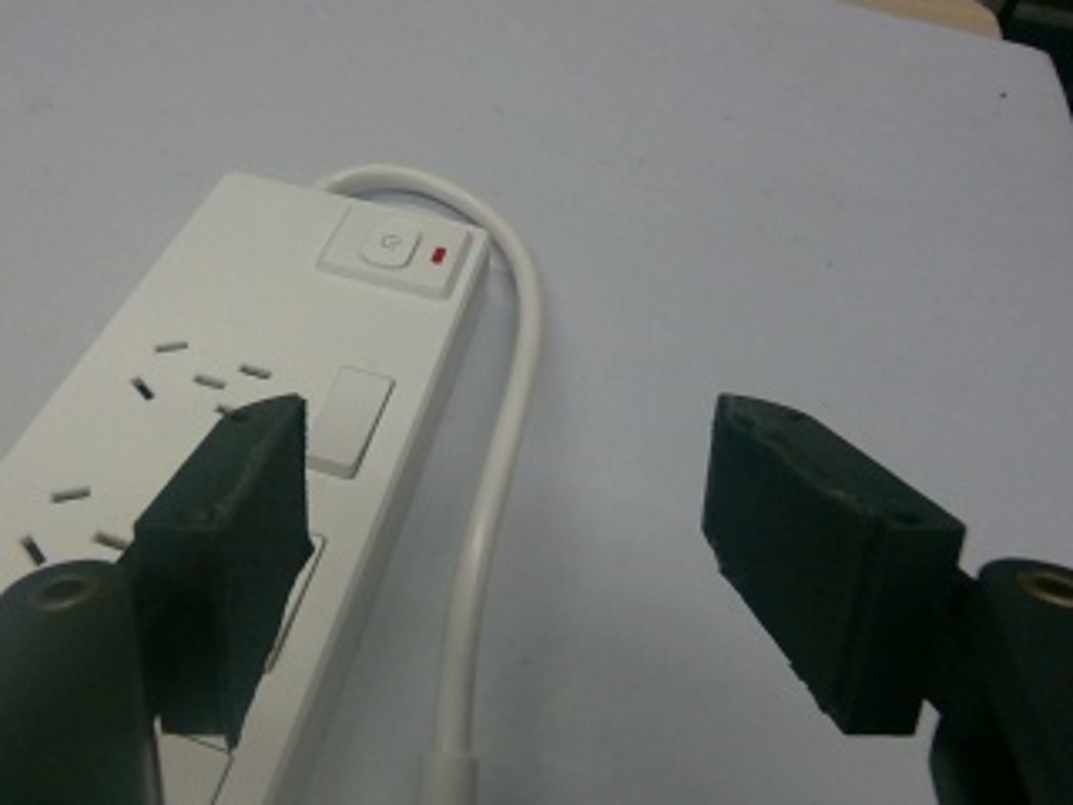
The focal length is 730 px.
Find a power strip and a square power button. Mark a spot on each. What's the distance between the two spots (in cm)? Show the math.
Power strip: at (306, 296), depth ≈ 19.5 cm
Square power button: at (390, 249), depth ≈ 20.3 cm
Gap in the image plane ≈ 2.6 cm
Depth gap = 20.3 − 19.5 = 0.8 cm
Distance = √(gap in the image plane² + depth gap²) = √(2.6² + 0.8²) = 2.7 cm
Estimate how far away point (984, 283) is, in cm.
24.4
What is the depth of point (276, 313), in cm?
19.1
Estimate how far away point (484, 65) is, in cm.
31.0
